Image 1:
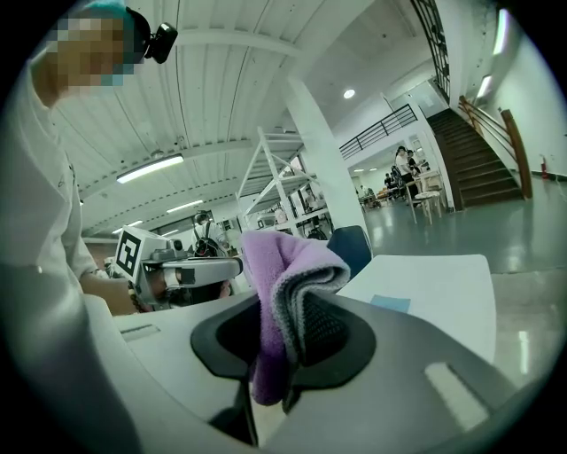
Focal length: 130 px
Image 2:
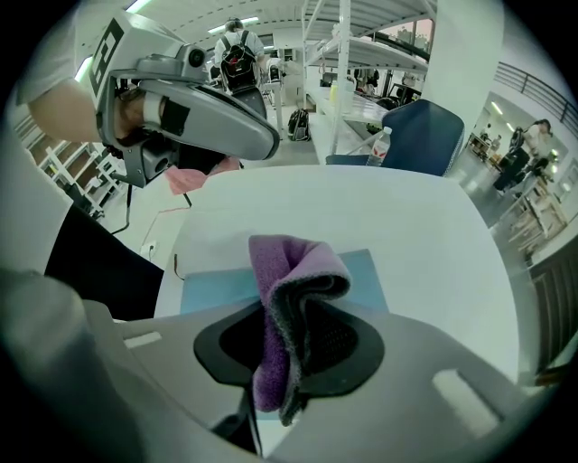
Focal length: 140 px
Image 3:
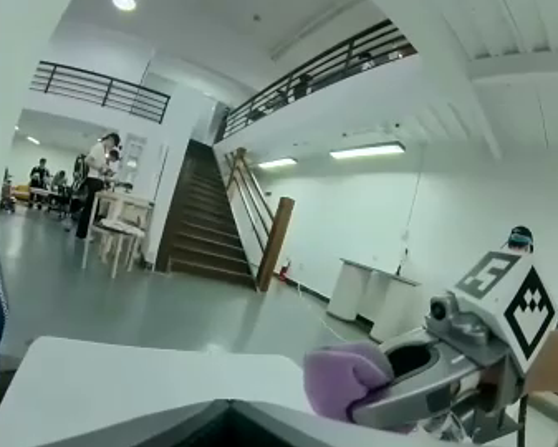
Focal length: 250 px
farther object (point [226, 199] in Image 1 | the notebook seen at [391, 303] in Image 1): point [226, 199] in Image 1
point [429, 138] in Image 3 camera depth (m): 3.19
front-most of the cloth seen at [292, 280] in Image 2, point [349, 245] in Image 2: cloth seen at [292, 280] in Image 2
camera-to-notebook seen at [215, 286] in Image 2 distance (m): 0.13
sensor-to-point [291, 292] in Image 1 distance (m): 0.09
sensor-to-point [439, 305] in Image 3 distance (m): 0.21
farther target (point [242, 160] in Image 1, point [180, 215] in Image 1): point [180, 215] in Image 1
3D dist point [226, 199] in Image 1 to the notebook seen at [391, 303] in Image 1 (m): 5.45
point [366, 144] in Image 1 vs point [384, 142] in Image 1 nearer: point [384, 142] in Image 1
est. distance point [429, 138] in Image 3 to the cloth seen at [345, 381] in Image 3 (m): 3.81
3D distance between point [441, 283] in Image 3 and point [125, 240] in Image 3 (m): 3.49
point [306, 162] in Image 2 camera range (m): 1.48
